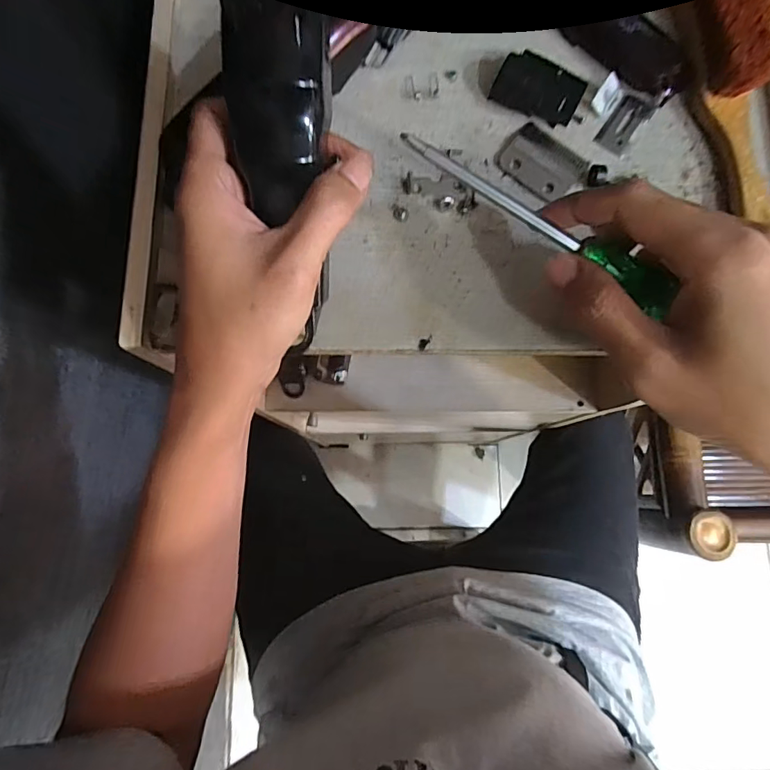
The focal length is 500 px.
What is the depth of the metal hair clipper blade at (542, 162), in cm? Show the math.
Opposite edges: (509, 136), (583, 188)
Actual span: about 5.4 cm
Span in the image = sqrt((583 - 509)^2 + (188 - 136)^2) = 90 px
Depth = focal length * actual span / span in the image = 500 * 5.4 / 90 = 30.0 cm
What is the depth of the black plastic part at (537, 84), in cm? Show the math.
Opposite edges: (498, 71), (577, 108)
Actual span: about 5.4 cm
Span in the image = sqrt((577 - 498)^2 + (108 - 71)^2) = 87 px
Depth = focal length * actual span / span in the image = 500 * 5.4 / 87 = 31.0 cm
